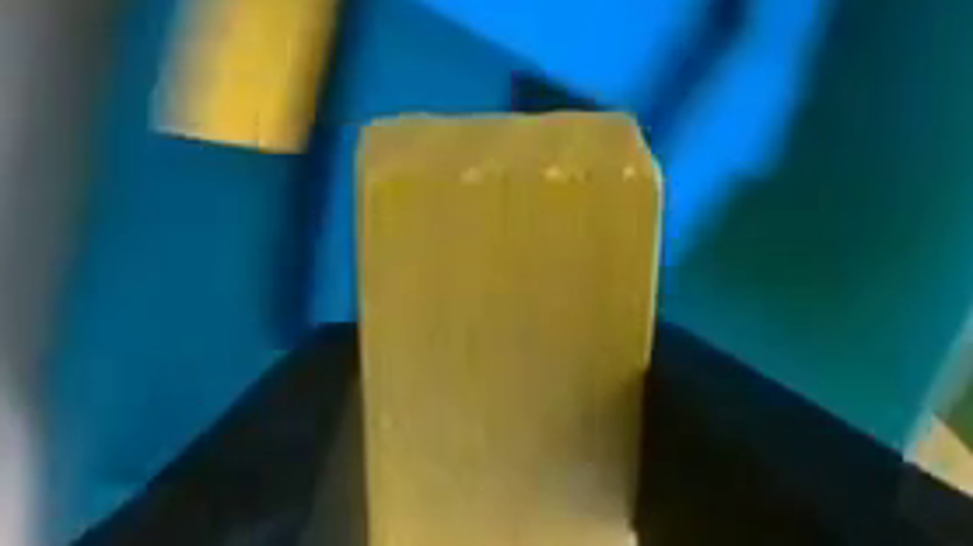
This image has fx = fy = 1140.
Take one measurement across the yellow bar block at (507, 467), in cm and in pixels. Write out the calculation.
Actual size ≈ 2.2 cm
Edge pixels: (369, 467), (635, 467)
Apparent size = 635 - 369 = 266 px
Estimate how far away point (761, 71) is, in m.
0.186
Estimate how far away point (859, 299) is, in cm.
18.3
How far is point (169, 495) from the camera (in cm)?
7.1
